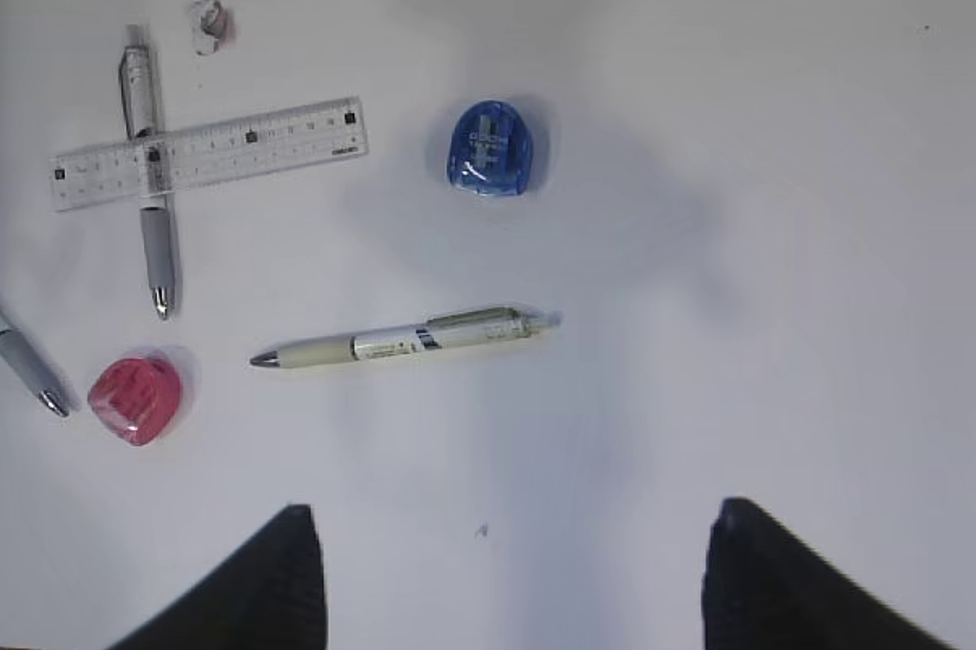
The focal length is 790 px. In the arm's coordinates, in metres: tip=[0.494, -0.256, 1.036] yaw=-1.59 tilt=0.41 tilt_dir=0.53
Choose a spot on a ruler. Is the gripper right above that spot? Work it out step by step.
Ruler: at (263, 144)
Spot straight below the gripper: (618, 369)
Gap right in the image ≈ -0.176 m
Gap up in the image ≈ 0.109 m
Image right, in the arm's axes = (cos(yaw), sin(yaw)) = (cos(-1.59), sin(-1.59)) = (-0.019, -1.000)
Image up, in the arm's axes = (-sin(yaw), cos(yaw)) = (1.000, -0.019)
Move = gap right × image right + gap up × image up = -0.176 × (-0.019, -1.000) + 0.109 × (1.000, -0.019) = (0.112, 0.174) m
Goal = tip + move = (0.494, -0.256) + (0.112, 0.174) = (0.606, -0.082) m
Distance to move = √(0.112² + 0.174²) = 0.207 m
Lined up (within 0.02 m)? 0.207 ≥ 0.02, so no
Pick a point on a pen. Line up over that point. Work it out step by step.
Pen: at (492, 324)
Spot straight below the gripper: (618, 369)
Gap right in the image ≈ -0.056 m
Gap up in the image ≈ 0.020 m
Image right, in the arm's axes = (cos(yaw), sin(yaw)) = (cos(-1.59), sin(-1.59)) = (-0.019, -1.000)
Image up, in the arm's axes = (-sin(yaw), cos(yaw)) = (1.000, -0.019)
Move = gap right × image right + gap up × image up = -0.056 × (-0.019, -1.000) + 0.020 × (1.000, -0.019) = (0.021, 0.056) m
Goal = tip + move = (0.494, -0.256) + (0.021, 0.056) = (0.515, -0.200) m
Distance to move = √(0.021² + 0.056²) = 0.060 m
Already lined up (within 0.02 m)? 0.060 ≥ 0.02, so no
